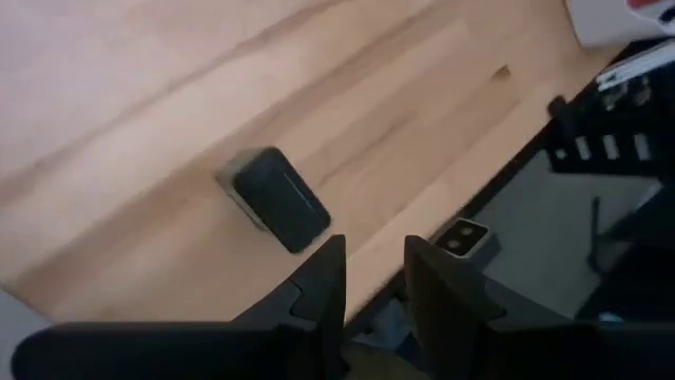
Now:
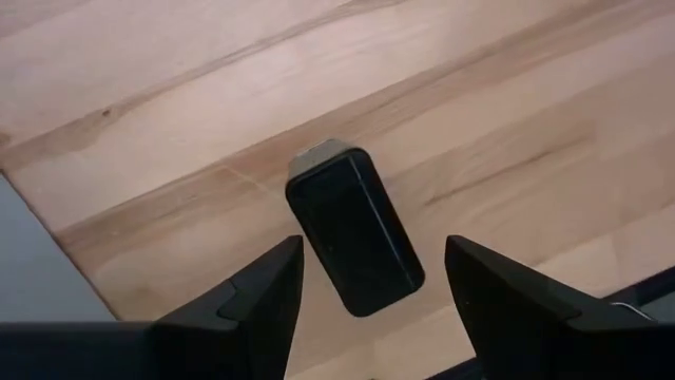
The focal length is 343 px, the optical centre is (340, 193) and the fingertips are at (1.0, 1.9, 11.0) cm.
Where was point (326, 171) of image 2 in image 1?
[256, 165]
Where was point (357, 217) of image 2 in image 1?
[283, 191]
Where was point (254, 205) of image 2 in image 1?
[193, 213]
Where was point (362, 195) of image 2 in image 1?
[283, 177]
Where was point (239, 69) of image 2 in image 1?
[158, 109]
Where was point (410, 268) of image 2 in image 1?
[322, 216]
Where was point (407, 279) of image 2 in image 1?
[322, 223]
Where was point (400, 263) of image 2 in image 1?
[316, 215]
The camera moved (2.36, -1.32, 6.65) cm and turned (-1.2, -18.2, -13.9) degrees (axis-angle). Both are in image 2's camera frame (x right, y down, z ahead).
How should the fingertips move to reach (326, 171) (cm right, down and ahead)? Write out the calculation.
Same point in image 1: (256, 165)
Lens distortion: small
With the camera's turn undone = (256, 165) rotated by (1.2, 18.2, 13.9) degrees = (375, 153)
Shift in x = 375 - 326 = 49 px
Pixels from centre = 375 - 340 = 35 px
Depth = (focal length * move right - pixels from centre * move ahead) / shift = (343 * 2.36 - 35 * 6.65) / 49 = (809.48 - 232.75) / 49 = 576.73 / 49 = 11.8 cm
Right of the camera = (x - centre x) * depth / focal length = (326 - 340) * 11.8 / 343 = -0.5 cm
Down from the camera = (y - centre y) * depth / focal length = (171 - 193) * 11.8 / 343 = -0.8 cm
Offset = (right, down, depth) - fingertips = (-0.5, -0.8, 11.8) - (1.0, 1.9, 11.0) = (-1.5, -2.7, 0.8) cm
Between the fingers? no
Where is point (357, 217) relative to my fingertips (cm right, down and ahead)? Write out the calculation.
Same point in image 1: (283, 191)
Lens distortion: small
With the camera's turn undone = (283, 191) rotated by (1.2, 18.2, 13.9) degrees = (395, 183)
Shift in x = 395 - 357 = 38 px
Pixels from centre = 395 - 340 = 55 px
Depth = (focal length * move right - pixels from centre * move ahead) / shift = (343 * 2.36 - 55 * 6.65) / 38 = (809.48 - 365.75) / 38 = 443.73 / 38 = 11.7 cm
Right of the camera = (x - centre x) * depth / focal length = (357 - 340) * 11.7 / 343 = 0.6 cm
Down from the camera = (y - centre y) * depth / focal length = (217 - 193) * 11.7 / 343 = 0.8 cm
Offset = (right, down, depth) - fingertips = (0.6, 0.8, 11.7) - (1.0, 1.9, 11.0) = (-0.4, -1.1, 0.7) cm
Between the fingers? maybe
